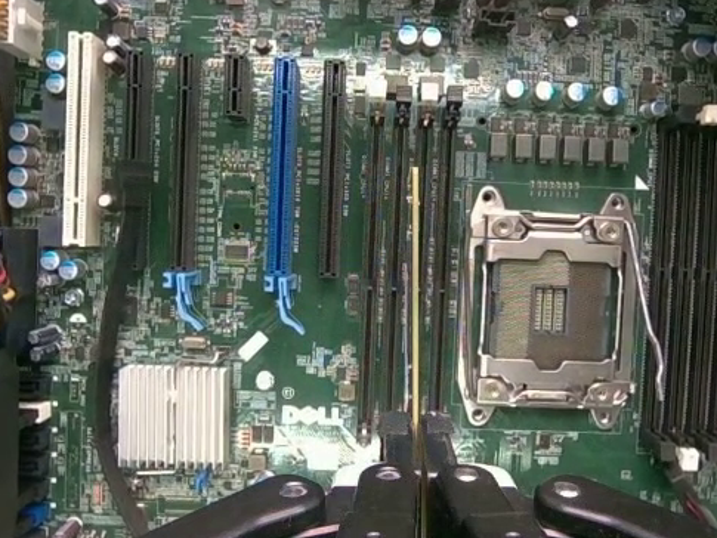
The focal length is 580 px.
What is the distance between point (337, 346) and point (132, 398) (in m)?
0.088

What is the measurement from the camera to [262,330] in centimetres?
25.3

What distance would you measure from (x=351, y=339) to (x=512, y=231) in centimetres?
8.3

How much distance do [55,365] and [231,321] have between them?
7.8 centimetres

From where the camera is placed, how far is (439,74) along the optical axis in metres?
0.245

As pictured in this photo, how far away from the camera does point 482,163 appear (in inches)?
9.69

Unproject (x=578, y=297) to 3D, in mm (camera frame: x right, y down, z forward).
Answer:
(95, 12, 246)

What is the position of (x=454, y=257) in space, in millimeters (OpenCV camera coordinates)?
(41, -5, 248)

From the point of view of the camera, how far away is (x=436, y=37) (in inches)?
9.33

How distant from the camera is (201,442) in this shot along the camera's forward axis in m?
0.250

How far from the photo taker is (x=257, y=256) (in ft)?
0.823

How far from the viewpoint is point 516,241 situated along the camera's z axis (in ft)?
0.798

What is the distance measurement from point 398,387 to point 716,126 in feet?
0.562

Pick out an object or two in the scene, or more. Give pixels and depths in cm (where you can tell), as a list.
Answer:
- end latches [365, 435]: 25.2 cm
- ram [416, 334]
- empty CPU socket [553, 281]: 24.6 cm

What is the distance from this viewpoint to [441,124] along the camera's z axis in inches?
9.56
